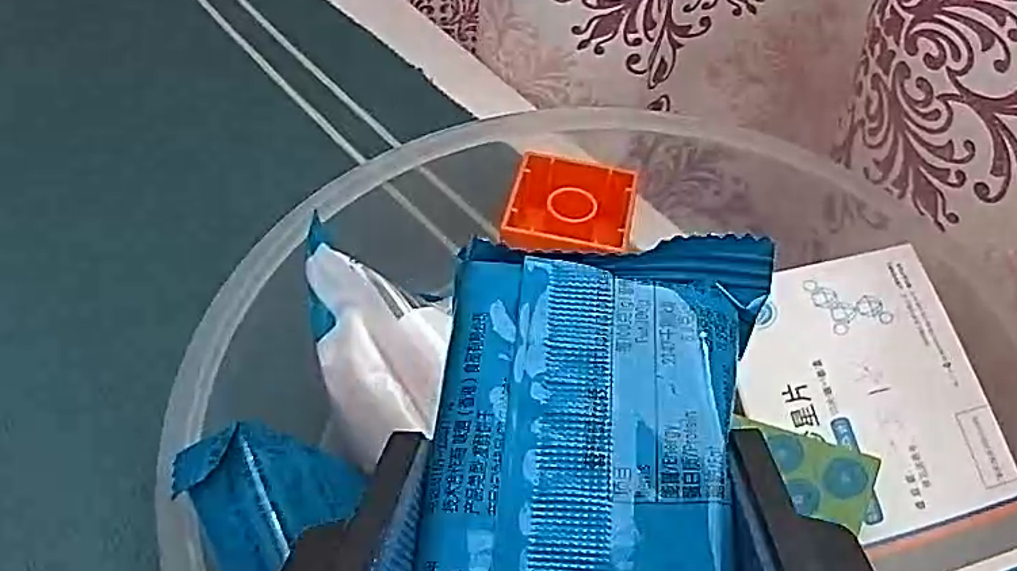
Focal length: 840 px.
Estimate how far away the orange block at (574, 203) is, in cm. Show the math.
True size ≈ 3.3 cm
Edge pixels: (506, 200), (634, 207)
Apparent size = √((634 − 506)² + (207 − 200)²) = 128 px
Depth = focal length × true size / apparent size = 840 × 3.3 / 128 = 21.7 cm
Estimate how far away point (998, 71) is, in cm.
20.2
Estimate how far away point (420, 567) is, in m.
0.097
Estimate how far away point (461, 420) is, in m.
0.111
